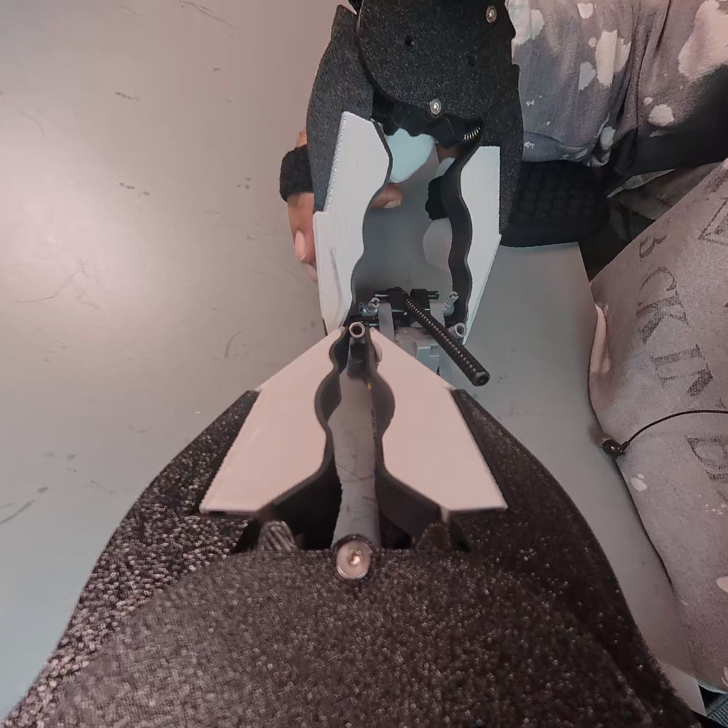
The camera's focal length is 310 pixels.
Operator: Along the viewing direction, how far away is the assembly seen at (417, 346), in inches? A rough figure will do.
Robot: 6 inches.
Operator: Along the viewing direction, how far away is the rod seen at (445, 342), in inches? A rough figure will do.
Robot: 5 inches.
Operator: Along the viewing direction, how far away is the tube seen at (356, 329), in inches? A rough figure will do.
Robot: 6 inches.
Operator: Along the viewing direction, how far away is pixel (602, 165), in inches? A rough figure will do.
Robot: 12 inches.
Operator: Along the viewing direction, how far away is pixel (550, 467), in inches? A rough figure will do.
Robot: 9 inches.
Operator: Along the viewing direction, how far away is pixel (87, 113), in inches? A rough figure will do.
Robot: 8 inches.
